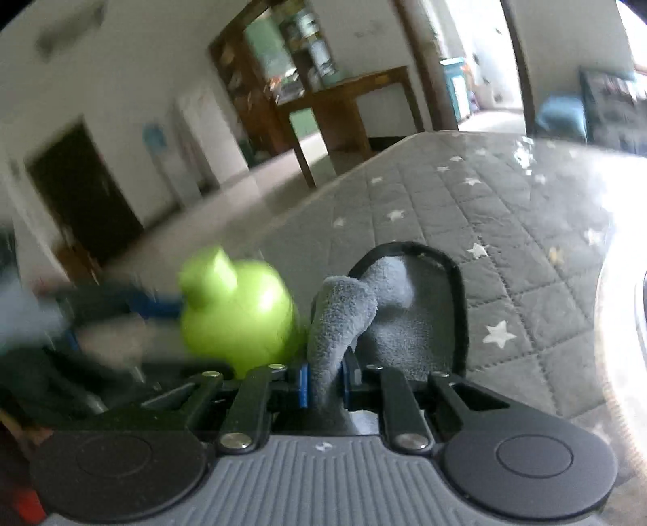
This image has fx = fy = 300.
Is the grey cloth at <344, 311> more distant from the camera than 0.1 m?
=> Yes
Pixel <129, 226> is how far from the camera? Round it.
=> 3.5 m
Need depth of pixel <325, 81> from the camera. Round it.
=> 2.2 m
